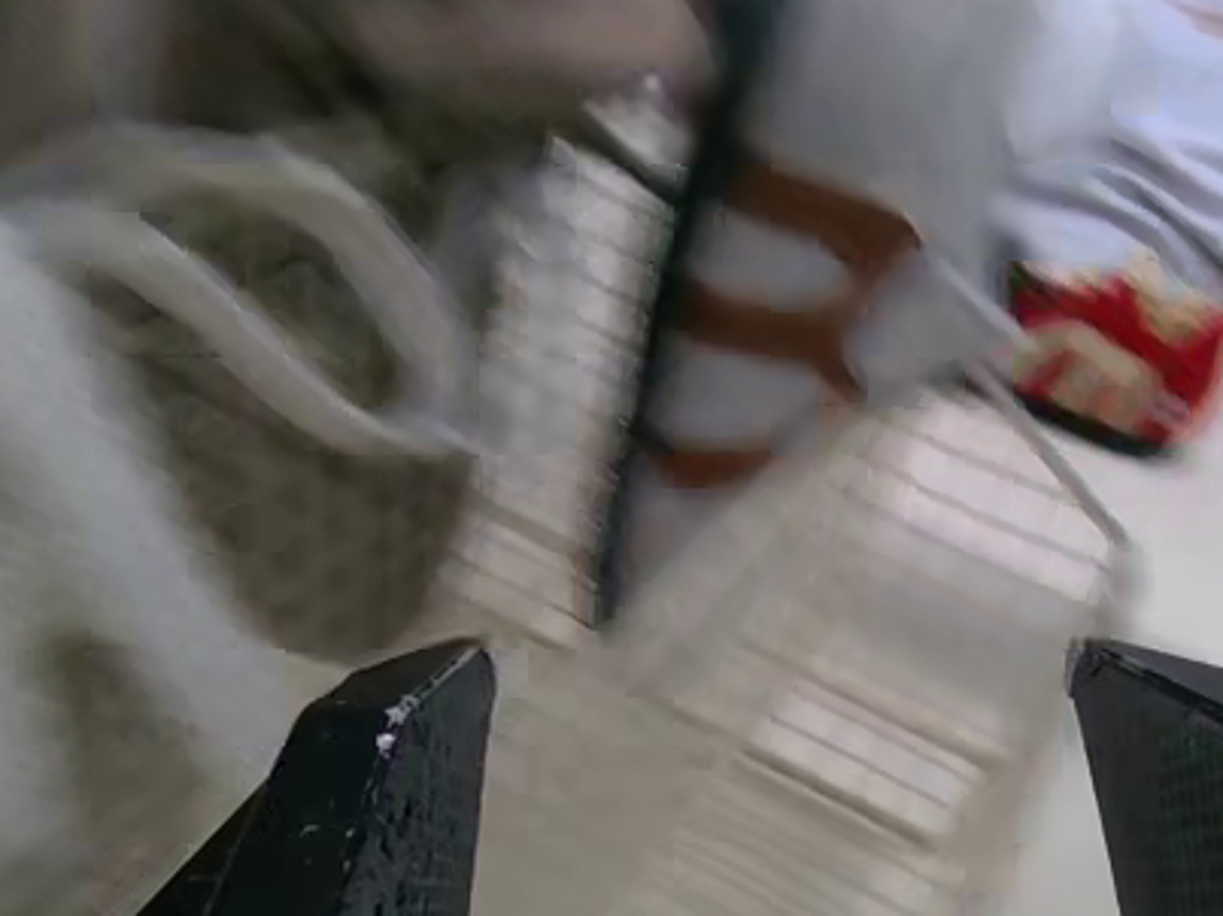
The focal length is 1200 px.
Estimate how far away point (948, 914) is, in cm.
33.2
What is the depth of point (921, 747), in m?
0.38
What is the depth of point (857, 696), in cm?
39.4
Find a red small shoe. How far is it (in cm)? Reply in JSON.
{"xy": [1130, 356], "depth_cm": 55.1}
